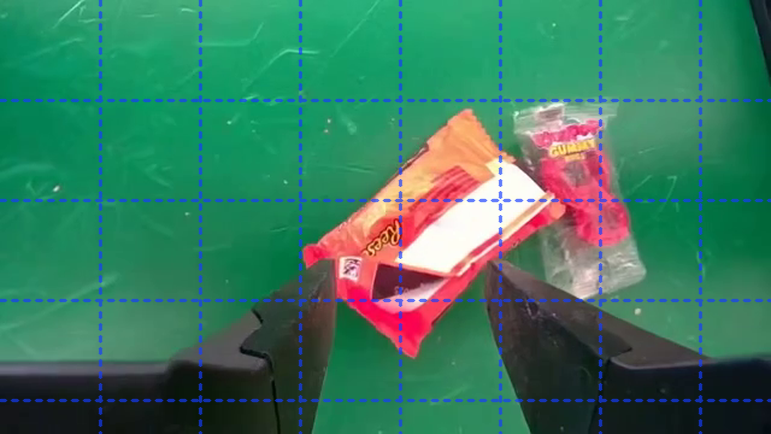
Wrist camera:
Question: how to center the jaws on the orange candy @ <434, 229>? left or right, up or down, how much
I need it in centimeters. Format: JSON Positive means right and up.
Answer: {"right_cm": 0.7, "up_cm": 0.4}

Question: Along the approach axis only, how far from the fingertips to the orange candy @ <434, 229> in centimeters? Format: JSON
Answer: {"value_cm": 2.8}

